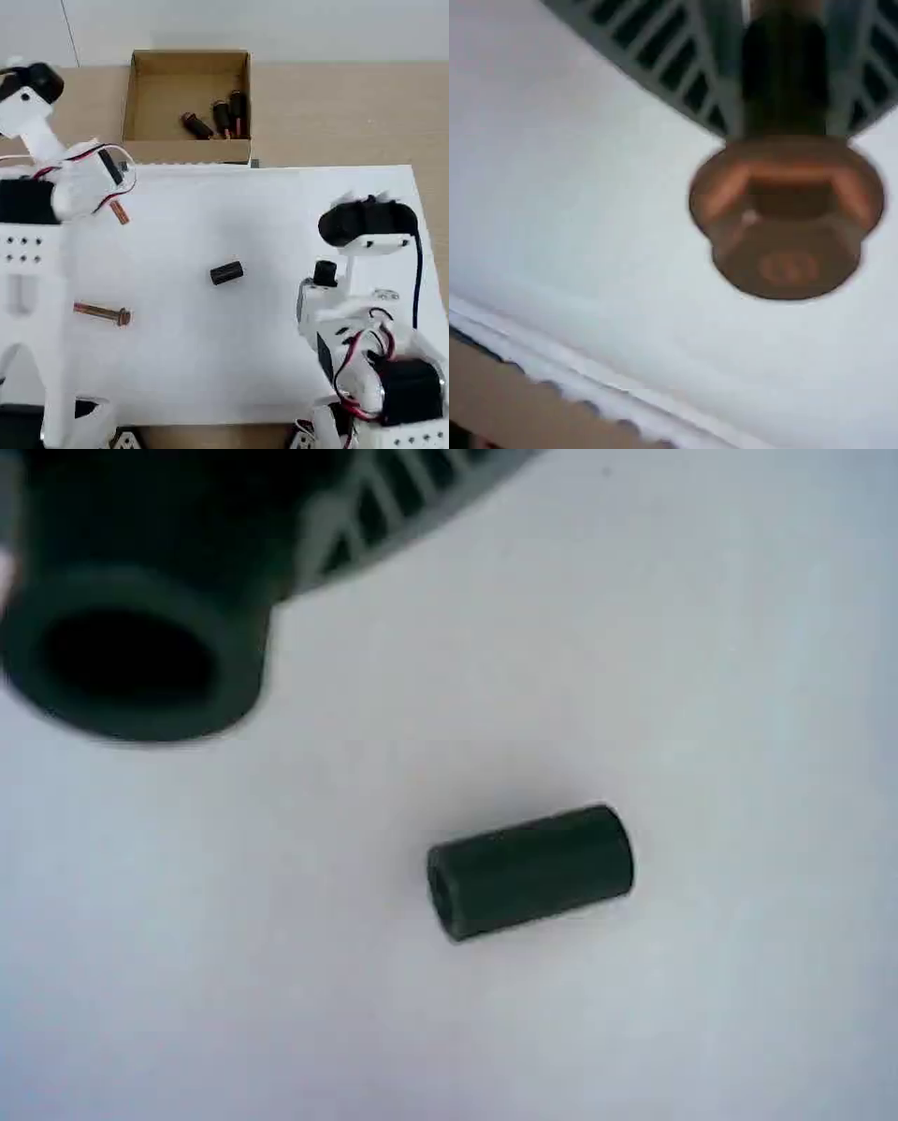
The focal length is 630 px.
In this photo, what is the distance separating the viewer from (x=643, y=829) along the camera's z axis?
238 millimetres
